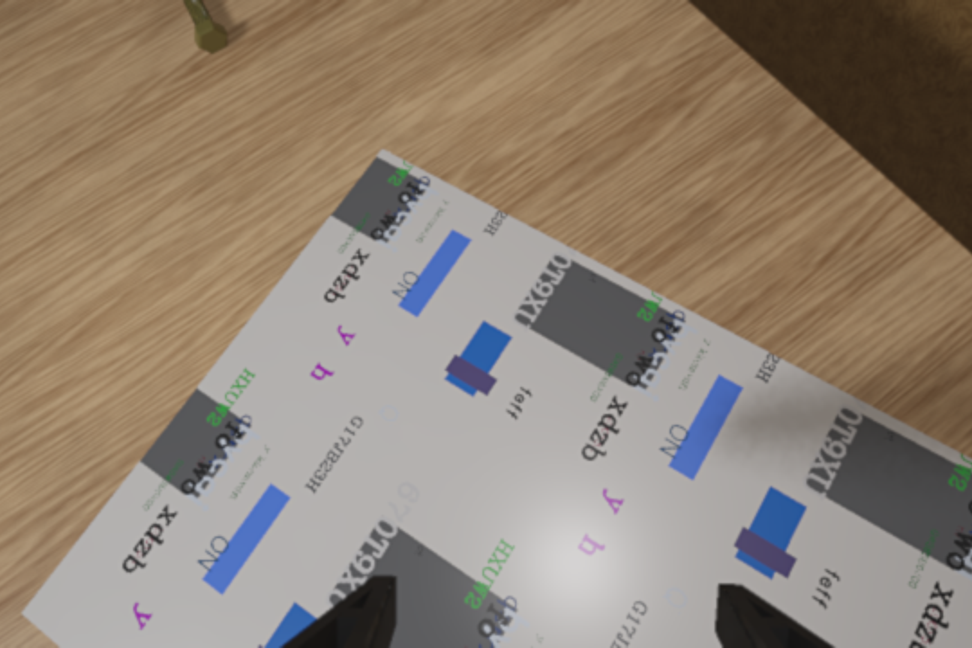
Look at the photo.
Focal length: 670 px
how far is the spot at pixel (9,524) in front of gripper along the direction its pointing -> 10.2 centimeters.
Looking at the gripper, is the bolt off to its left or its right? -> Left.
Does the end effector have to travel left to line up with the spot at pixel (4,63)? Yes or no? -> Yes.
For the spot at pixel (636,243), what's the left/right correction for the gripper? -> 3.7 centimeters to the right.
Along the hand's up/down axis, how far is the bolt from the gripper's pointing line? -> 15.8 centimeters up.
